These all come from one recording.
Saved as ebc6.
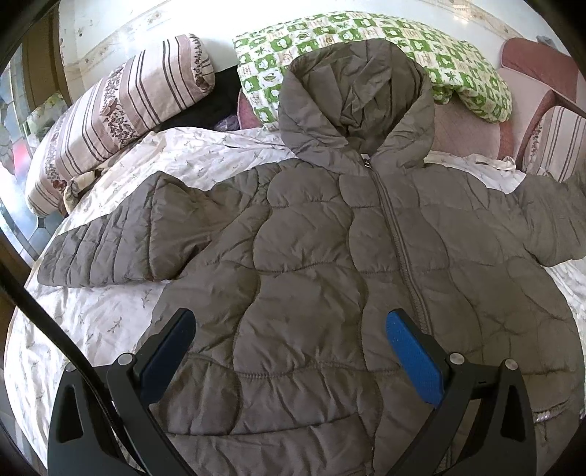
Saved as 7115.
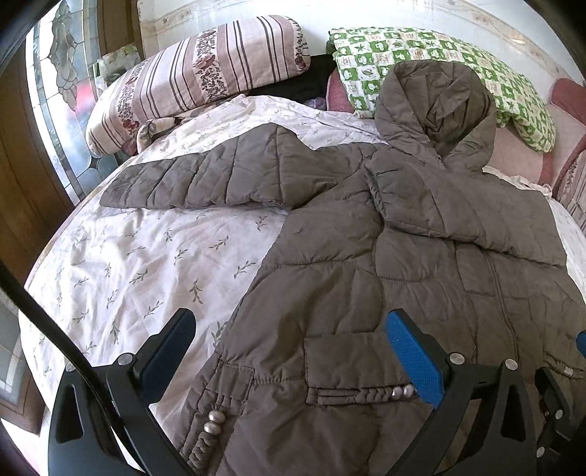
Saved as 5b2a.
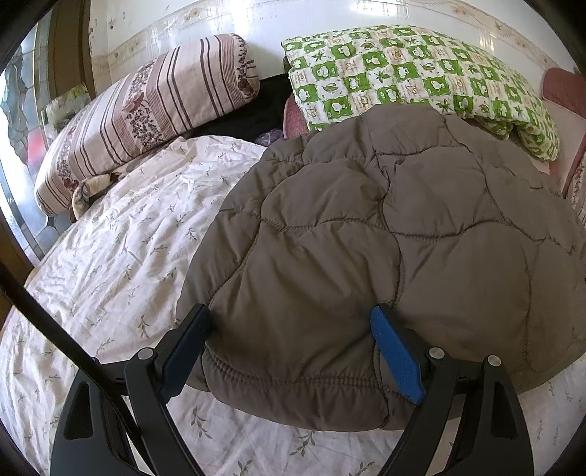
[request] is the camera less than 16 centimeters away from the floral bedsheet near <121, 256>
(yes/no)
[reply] no
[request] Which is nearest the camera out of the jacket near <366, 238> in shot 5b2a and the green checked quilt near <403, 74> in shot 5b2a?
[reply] jacket
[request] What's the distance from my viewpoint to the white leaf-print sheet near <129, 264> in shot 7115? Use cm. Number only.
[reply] 24.5
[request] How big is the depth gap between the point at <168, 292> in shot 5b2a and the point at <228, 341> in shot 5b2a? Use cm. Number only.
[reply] 9.7
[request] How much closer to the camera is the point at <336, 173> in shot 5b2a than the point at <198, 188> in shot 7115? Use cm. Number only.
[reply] 12.8
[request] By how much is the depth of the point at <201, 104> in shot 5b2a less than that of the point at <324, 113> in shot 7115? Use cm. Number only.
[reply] 11.0
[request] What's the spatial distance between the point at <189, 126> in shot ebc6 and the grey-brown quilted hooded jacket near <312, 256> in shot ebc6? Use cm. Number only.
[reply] 51.8
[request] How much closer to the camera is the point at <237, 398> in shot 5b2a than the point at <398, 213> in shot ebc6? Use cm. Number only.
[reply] 16.6
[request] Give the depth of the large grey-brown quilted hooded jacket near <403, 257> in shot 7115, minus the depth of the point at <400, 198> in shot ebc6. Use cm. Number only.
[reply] -7.4
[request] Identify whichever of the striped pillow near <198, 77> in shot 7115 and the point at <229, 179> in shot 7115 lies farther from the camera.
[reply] striped pillow near <198, 77> in shot 7115
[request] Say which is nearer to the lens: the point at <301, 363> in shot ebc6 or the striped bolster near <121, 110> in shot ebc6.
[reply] point at <301, 363> in shot ebc6
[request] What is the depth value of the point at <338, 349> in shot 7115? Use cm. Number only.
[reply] 16.0
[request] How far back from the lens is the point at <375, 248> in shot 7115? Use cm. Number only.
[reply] 22.2
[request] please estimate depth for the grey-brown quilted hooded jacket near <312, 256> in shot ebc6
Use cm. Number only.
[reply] 22.3
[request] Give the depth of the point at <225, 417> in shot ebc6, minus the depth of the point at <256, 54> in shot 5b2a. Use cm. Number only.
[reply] -37.3
